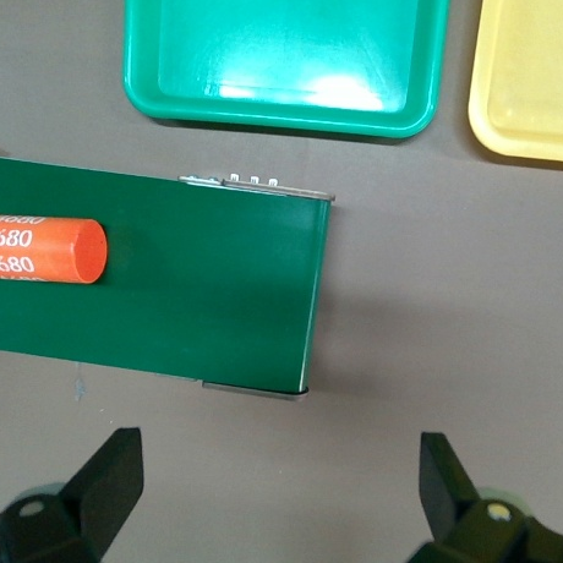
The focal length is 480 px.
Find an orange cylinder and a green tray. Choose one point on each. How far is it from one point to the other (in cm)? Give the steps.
Orange cylinder: pixel (1, 247), depth ≈ 31.9 cm
Green tray: pixel (206, 293), depth ≈ 35.4 cm
Offset in the image plane ≈ 13.5 cm
Depth offset = 35.4 − 31.9 = 3.5 cm
Straight-line distance = √(offset in the image plane² + depth offset²) = √(13.5² + 3.5²) = 13.9 cm
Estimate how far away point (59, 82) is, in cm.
40.7
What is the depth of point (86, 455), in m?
0.46
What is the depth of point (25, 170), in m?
0.35
